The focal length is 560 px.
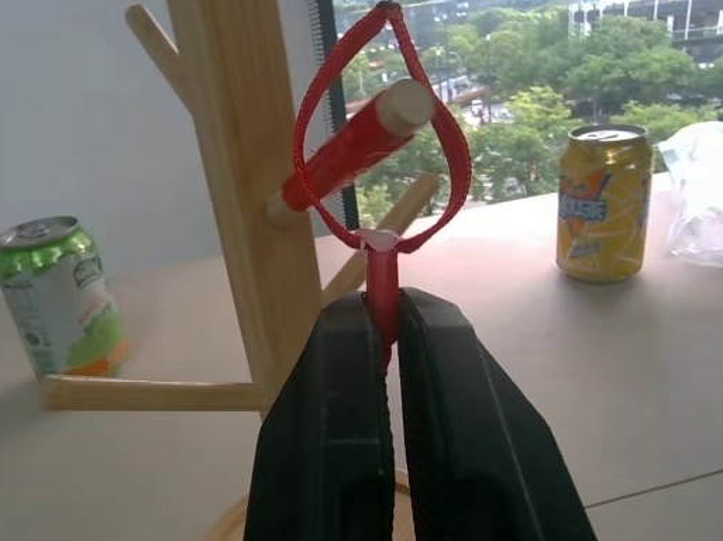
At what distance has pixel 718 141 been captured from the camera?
57.4 cm

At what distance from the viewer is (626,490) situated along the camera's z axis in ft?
0.88

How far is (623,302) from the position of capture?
1.422 ft

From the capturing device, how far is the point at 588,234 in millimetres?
455

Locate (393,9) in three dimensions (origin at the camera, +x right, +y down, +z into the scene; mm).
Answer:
(7, -55, 116)

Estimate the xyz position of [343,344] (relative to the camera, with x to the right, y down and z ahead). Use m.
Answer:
(-0.003, 0.010, 0.077)

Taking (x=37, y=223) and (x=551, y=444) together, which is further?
(x=37, y=223)

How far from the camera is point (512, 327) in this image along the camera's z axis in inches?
16.38

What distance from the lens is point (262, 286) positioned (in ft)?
0.55

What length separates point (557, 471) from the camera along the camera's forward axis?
0.06 metres

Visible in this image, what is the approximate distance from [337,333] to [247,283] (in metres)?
0.09

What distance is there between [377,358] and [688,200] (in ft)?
1.83

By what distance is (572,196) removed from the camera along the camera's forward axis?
450mm

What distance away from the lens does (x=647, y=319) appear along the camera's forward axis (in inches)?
16.05

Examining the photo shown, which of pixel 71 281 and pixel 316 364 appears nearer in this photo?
pixel 316 364

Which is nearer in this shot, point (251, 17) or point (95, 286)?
point (251, 17)

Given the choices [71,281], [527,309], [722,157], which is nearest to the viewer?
[71,281]

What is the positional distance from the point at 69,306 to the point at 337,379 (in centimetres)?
35.8

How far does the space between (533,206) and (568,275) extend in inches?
6.72

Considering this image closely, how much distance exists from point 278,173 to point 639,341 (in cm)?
31.7

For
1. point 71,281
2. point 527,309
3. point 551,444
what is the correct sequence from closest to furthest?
point 551,444
point 71,281
point 527,309

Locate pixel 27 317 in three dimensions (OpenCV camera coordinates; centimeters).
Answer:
(-23.0, 3.3, 36.9)

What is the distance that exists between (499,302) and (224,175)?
1.119 ft
